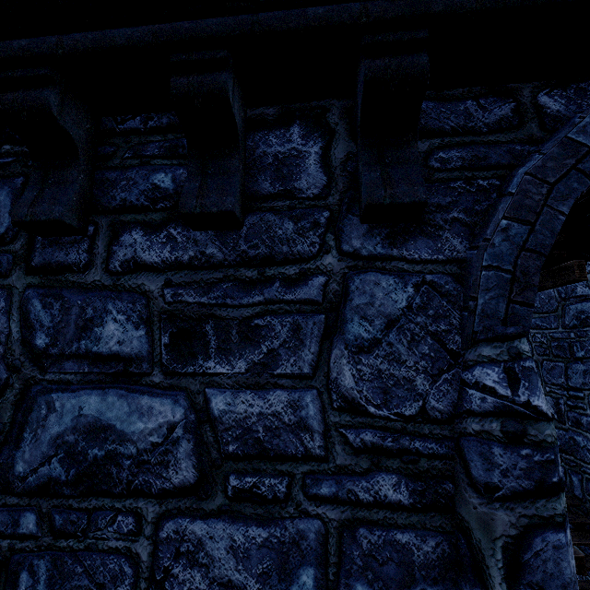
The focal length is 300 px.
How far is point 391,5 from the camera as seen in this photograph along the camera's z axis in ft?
4.67

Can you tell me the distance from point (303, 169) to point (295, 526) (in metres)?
1.94

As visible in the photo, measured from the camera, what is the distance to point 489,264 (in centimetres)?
151

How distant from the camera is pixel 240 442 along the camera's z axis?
156 centimetres

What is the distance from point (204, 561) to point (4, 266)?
2.09m

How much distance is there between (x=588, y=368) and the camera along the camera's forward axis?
6.09 metres

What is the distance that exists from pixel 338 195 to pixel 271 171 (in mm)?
444

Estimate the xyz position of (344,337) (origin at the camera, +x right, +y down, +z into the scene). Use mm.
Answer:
(267, 232, 1599)

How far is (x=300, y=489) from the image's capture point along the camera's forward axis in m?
1.49

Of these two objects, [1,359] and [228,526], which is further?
[1,359]

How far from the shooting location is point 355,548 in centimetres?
143

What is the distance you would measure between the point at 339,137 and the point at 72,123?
1598 mm

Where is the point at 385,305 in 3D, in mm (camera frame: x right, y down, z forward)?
(494, 58, 1606)

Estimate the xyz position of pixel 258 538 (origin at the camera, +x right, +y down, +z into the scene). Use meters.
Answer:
(-0.18, 1.22, 1.47)

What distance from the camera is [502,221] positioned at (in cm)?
154

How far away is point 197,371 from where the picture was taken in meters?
1.64

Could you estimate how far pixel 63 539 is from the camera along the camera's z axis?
5.11 ft

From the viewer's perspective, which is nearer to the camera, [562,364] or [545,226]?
[545,226]

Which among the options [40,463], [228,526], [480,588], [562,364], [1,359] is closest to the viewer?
[480,588]

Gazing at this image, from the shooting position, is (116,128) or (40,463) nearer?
(40,463)

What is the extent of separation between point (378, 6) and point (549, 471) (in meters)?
2.24

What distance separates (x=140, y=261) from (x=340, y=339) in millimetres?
1277

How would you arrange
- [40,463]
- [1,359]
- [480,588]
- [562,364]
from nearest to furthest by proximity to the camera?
[480,588]
[40,463]
[1,359]
[562,364]
